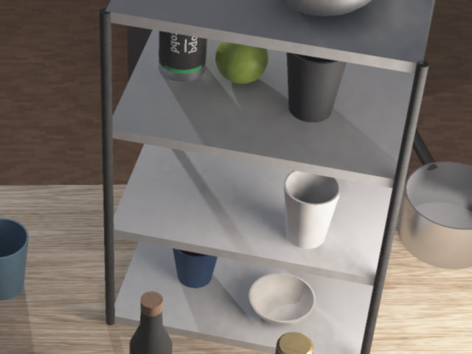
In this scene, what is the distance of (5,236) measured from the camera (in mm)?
1890

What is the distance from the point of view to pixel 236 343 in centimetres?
183.8

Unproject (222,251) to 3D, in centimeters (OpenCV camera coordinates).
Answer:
(-2.0, 10.7, 171.4)

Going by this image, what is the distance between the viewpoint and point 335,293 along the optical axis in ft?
6.30

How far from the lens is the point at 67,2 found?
12.580 ft

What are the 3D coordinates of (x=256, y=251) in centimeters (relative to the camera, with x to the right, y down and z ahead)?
(2.9, 10.8, 171.3)

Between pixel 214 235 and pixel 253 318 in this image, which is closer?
pixel 214 235

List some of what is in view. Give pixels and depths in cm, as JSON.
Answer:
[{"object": "pot", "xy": [442, 206], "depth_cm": 210.8}, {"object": "bowl", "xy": [282, 299], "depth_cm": 189.7}]

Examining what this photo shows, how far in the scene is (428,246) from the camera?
1.98 m

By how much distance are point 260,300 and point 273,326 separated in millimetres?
51

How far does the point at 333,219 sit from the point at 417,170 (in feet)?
1.05

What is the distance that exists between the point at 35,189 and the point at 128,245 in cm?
21.4

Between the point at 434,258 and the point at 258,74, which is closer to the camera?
the point at 258,74

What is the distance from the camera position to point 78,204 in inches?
81.19

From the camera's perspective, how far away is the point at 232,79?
167.2 centimetres

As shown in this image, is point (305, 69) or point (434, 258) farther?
point (434, 258)

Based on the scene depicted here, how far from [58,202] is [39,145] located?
1263mm

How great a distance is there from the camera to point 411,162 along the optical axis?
3.34 m
